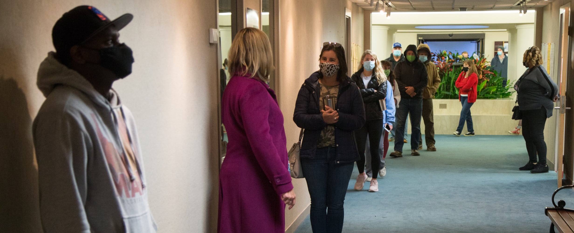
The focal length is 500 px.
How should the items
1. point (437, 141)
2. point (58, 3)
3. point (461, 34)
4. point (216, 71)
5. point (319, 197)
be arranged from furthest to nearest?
point (461, 34), point (437, 141), point (319, 197), point (216, 71), point (58, 3)

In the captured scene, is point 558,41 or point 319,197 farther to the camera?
point 558,41

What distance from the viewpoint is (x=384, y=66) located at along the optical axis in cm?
857

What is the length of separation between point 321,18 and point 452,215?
2.46 meters

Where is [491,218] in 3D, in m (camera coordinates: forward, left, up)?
(4.57, -1.86, -0.93)

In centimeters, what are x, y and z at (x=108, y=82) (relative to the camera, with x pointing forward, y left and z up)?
(130, 46, 9)

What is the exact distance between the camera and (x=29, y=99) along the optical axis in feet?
4.49

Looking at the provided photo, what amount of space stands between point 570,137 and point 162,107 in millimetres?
5584

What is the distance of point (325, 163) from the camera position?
10.8 feet

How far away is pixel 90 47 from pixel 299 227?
3489 mm

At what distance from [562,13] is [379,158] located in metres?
3.00

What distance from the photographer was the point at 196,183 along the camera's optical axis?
2533 millimetres

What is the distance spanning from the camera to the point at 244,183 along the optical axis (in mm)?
2438

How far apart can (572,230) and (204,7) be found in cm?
240

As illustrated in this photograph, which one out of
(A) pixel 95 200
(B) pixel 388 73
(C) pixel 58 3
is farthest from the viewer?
(B) pixel 388 73

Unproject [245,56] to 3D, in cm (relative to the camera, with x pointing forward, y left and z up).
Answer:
(243, 20, 29)

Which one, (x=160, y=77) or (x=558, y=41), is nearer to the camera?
(x=160, y=77)

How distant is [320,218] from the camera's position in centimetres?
332

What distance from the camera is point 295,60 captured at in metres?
4.42

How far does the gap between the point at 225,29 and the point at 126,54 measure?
5.93 ft

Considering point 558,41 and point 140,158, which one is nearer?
point 140,158

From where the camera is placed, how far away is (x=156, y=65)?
2100 mm

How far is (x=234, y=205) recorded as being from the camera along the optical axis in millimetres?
2455
